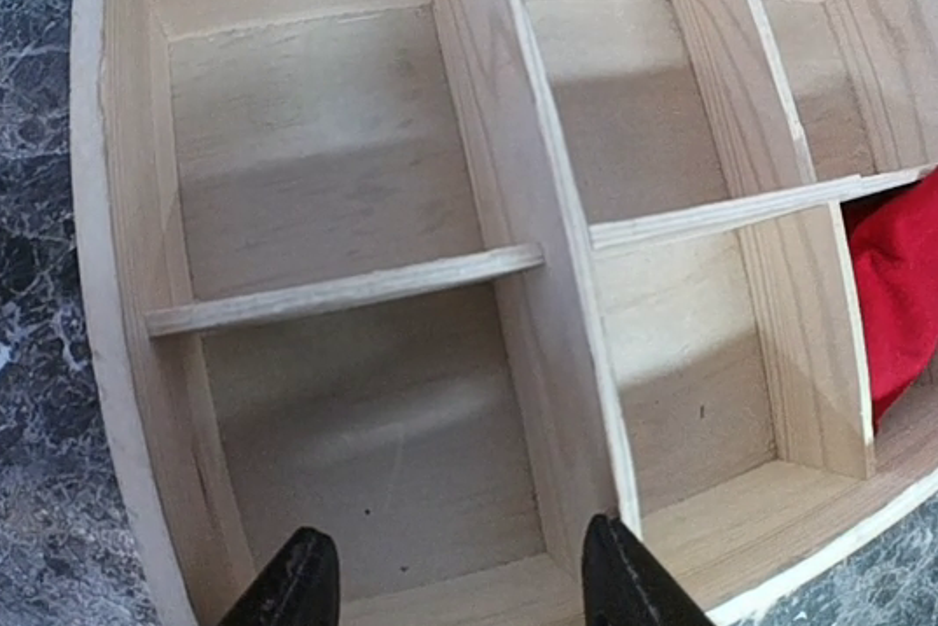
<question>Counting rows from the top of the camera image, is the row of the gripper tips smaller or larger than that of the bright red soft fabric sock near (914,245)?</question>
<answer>The row number is larger for the gripper tips.</answer>
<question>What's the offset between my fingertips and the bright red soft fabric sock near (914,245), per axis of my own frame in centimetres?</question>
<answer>The fingertips need to go 13.0 centimetres to the right, 2.7 centimetres up and 6.0 centimetres forward.</answer>
